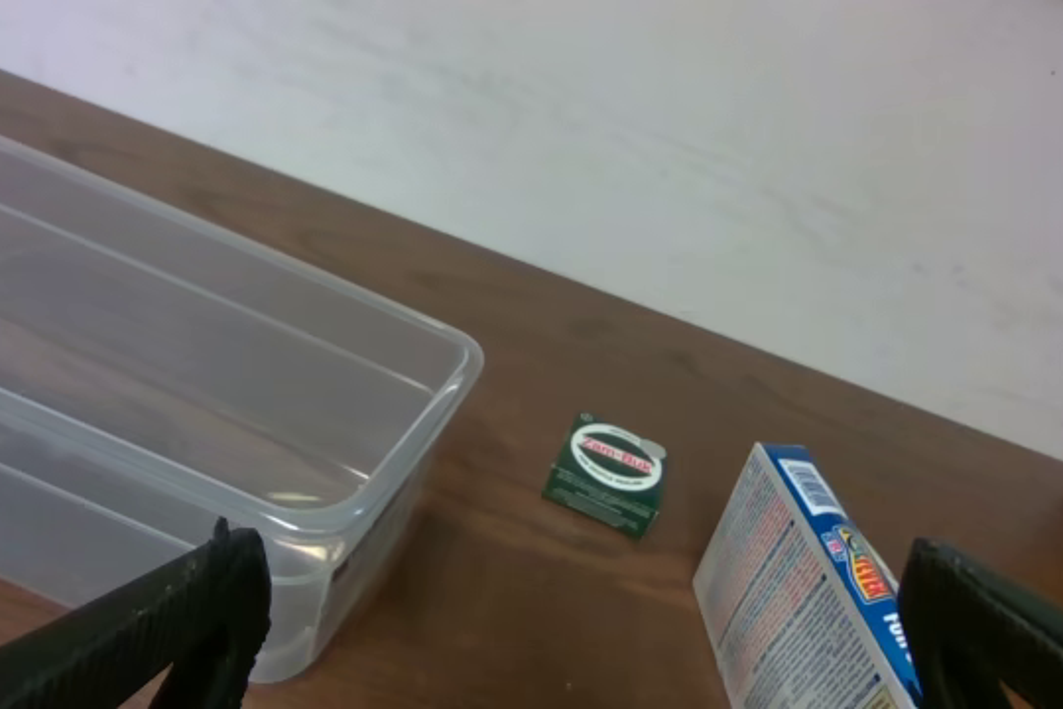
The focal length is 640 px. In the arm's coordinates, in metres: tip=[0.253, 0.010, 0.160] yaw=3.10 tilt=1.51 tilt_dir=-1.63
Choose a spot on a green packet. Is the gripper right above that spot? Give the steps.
Green packet: pixel (609, 473)
Spot straight below the gripper: below the picture
Offset right in the picture ≈ 0.057 m
Offset up in the picture ≈ 0.214 m
Picture right, in the arm's axes = (cos(yaw), sin(yaw)) = (cos(3.10), sin(3.10)) = (-0.999, 0.042)
Picture up, in the arm's axes = (-sin(yaw), cos(yaw)) = (-0.042, -0.999)
Move = offset right × picture right + offset up × picture up = 0.057 × (-0.999, 0.042) + 0.214 × (-0.042, -0.999) = (-0.066, -0.211) m
Goal = tip + move = (0.253, 0.010) + (-0.066, -0.211) = (0.187, -0.201) m
Distance to move = √((-0.066)² + (-0.211)²) = 0.221 m
Lined up (within 0.02 m)? 0.221 ≥ 0.02, so no
